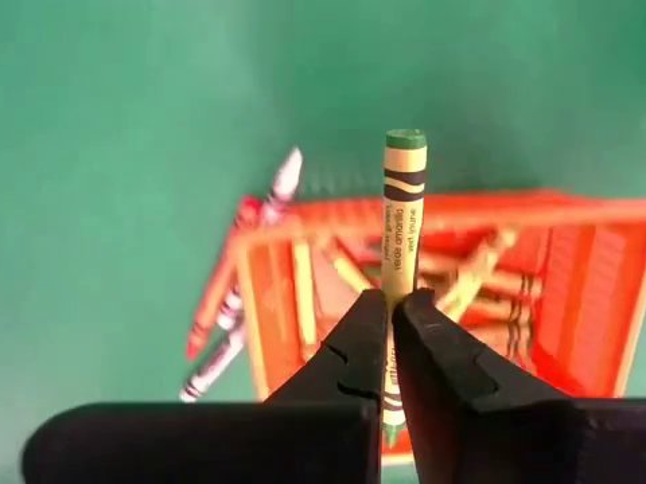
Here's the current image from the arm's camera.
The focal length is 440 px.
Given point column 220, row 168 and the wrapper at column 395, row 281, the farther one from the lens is point column 220, row 168.
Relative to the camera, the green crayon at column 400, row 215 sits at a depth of 9.1 centimetres.
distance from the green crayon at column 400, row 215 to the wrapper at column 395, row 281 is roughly 1.6 centimetres
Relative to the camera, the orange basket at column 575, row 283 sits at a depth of 19.0 centimetres.
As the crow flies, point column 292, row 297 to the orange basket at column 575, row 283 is 13.0 centimetres.
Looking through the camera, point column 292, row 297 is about 20.9 centimetres away.
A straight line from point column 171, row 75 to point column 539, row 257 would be 18.5 centimetres long.
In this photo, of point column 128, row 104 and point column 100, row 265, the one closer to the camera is point column 128, row 104.
